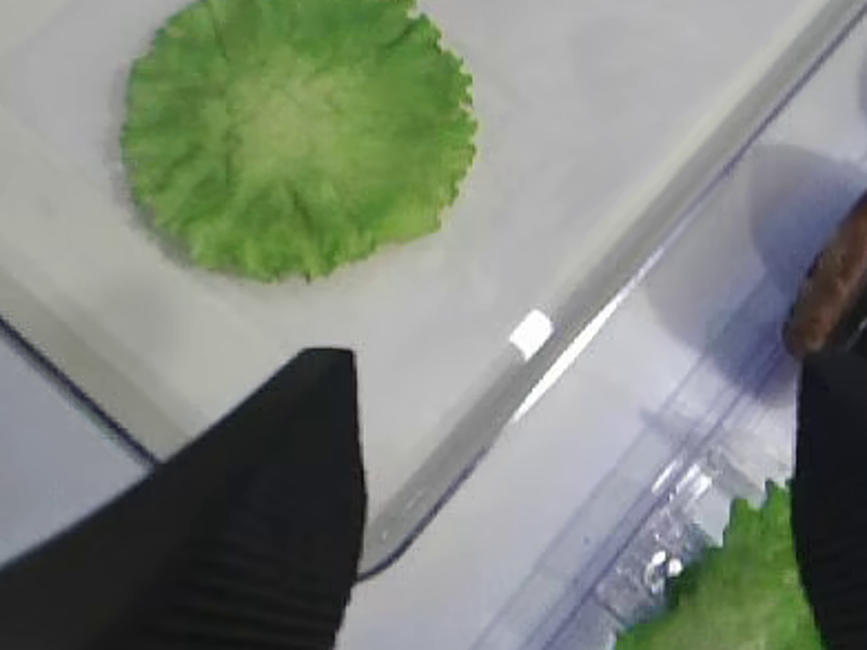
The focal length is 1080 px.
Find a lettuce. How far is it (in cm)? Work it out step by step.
Position in the image: (298, 127)
Opposite edges: (120, 141), (469, 104)
Apparent size = sqrt((469 - 120)^2 + (141 - 104)^2) = 351 px
Actual size: about 11.5 cm
Distance = focal length * actual size / apparent size = 1080 * 11.5 / 351 = 35.4 cm
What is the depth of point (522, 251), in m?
0.382
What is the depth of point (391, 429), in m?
0.361
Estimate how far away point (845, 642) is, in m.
0.110
